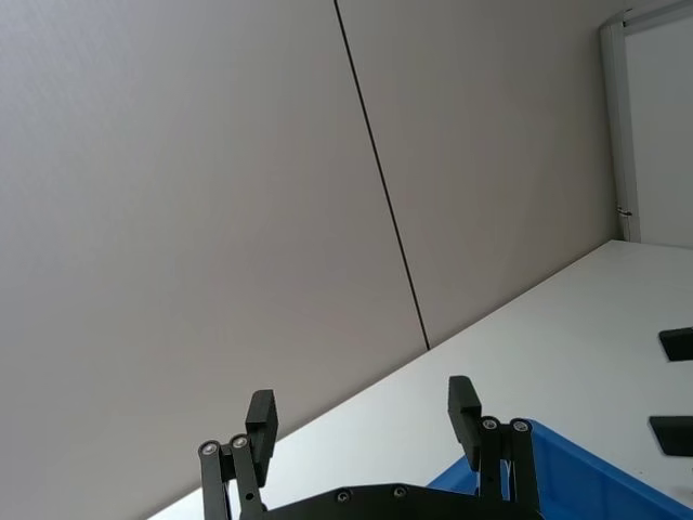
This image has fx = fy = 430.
Prompt: Depth to the point at [185, 263], please.
Response: 45.4 centimeters.

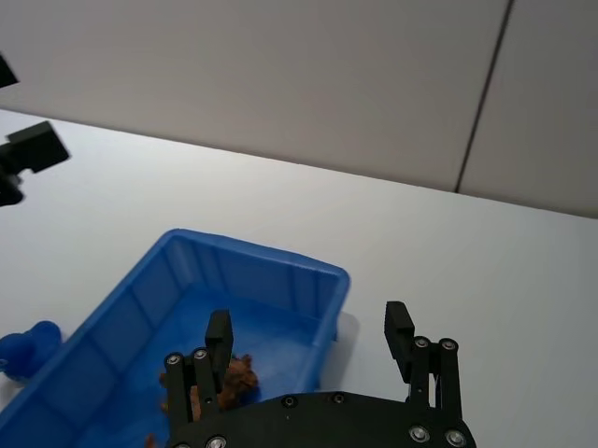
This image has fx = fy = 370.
Prompt: Depth to the point at [360, 279], please.
Response: 38.4 centimeters.

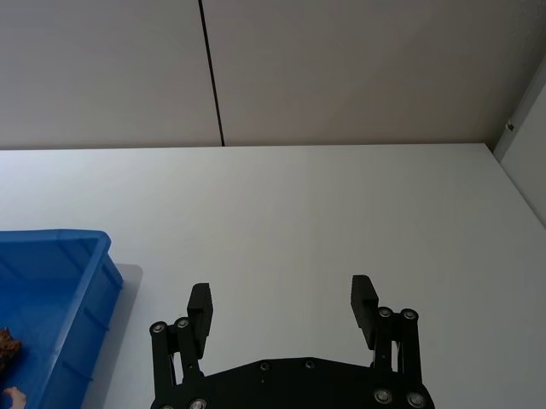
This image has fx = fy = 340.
Prompt: Depth to the point at [148, 37], please.
Response: 43.8 centimeters.

